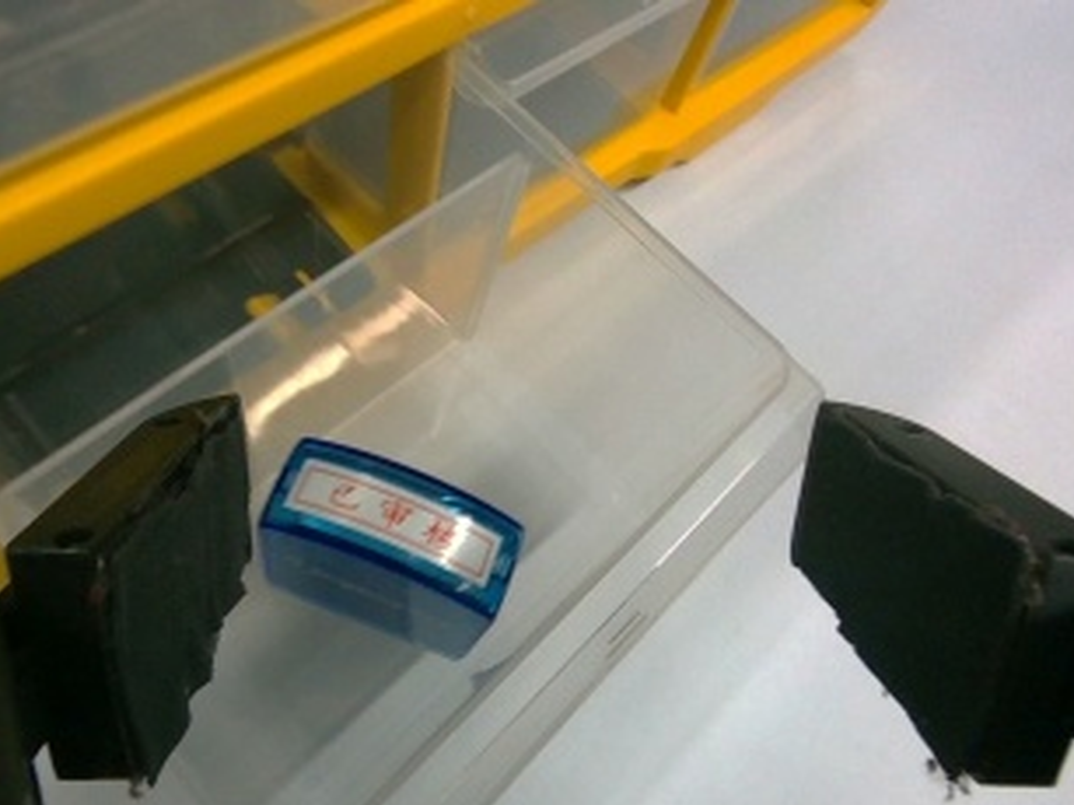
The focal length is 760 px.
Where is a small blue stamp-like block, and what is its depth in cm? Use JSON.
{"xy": [386, 544], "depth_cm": 13.2}
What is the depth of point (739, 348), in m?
0.138
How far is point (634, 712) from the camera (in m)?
0.205
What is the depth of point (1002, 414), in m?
0.265
